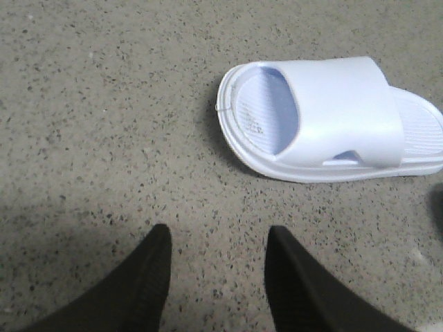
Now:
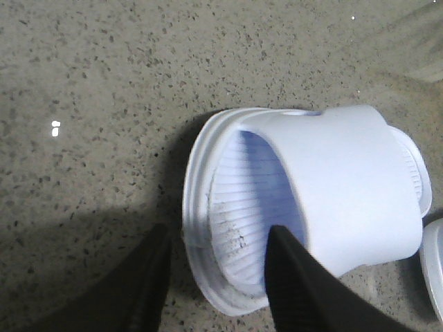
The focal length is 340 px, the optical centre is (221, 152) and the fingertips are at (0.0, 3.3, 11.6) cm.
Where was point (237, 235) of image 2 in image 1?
[256, 125]
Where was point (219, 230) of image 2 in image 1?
[242, 114]
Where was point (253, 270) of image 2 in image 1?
[268, 147]
